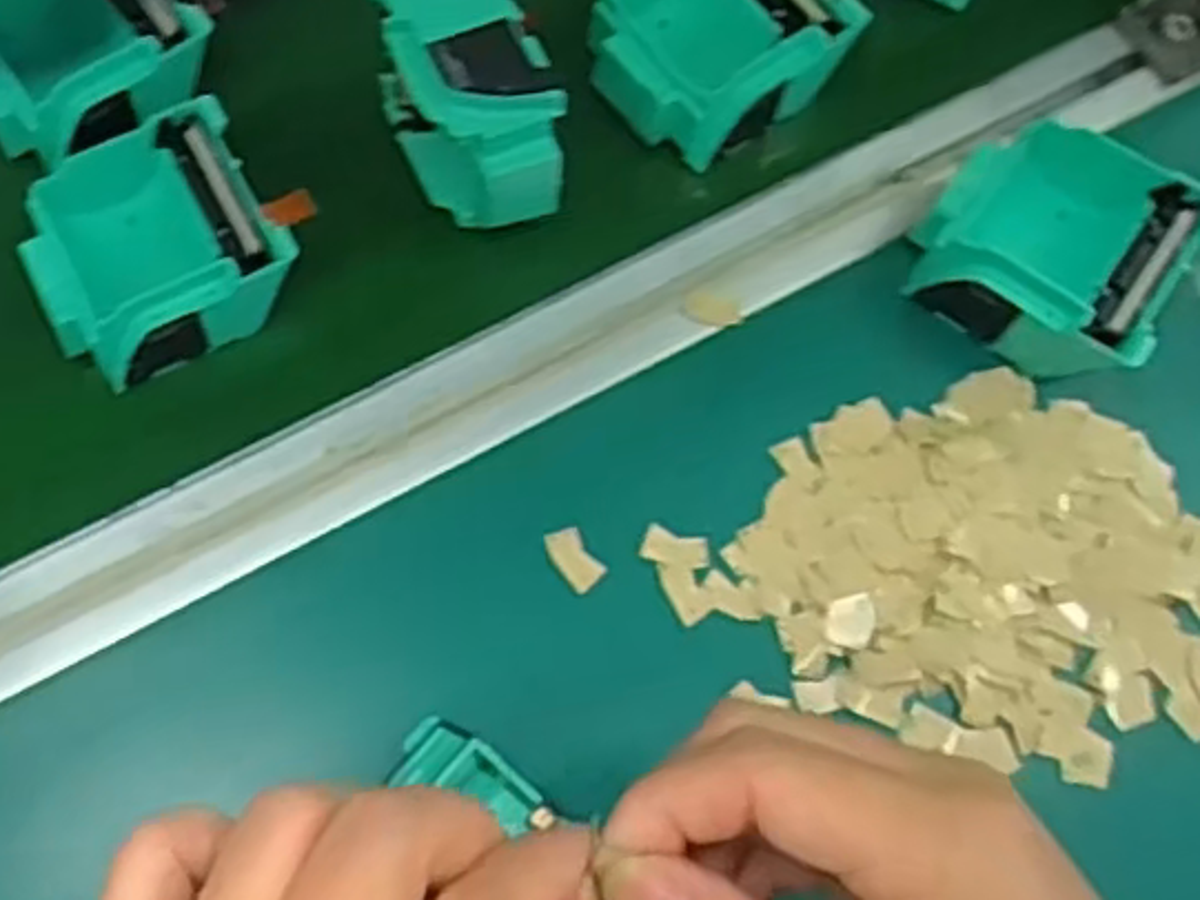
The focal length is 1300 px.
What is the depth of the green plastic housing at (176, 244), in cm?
44.9
